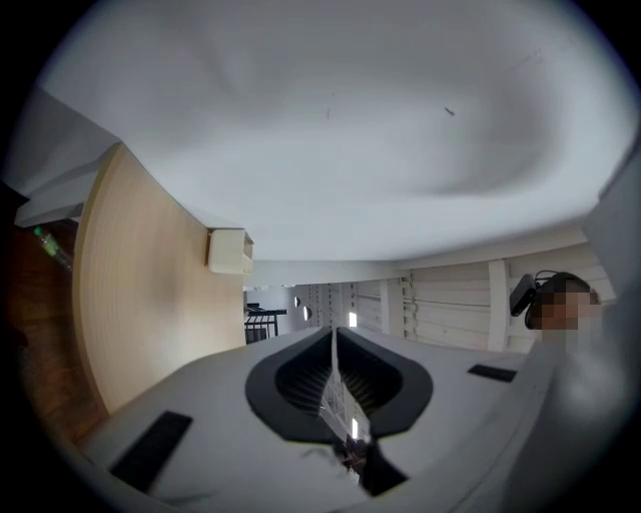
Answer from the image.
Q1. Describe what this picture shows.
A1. A wide, distorted view past a gripper's black fingers shows a light wood surface with a small pale box on it, a big smooth white area, a green and clear bottle at the left, and a person with a blurred face at the right.

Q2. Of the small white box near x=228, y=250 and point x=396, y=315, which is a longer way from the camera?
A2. point x=396, y=315

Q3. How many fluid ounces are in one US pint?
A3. 16 US fluid ounces

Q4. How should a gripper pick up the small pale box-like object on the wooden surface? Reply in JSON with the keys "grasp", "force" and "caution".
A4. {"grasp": "close the fingers on two opposite sides", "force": "gentle", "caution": "keep it level in case there is something inside"}

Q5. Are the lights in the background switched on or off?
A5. The lights in the background are switched on.

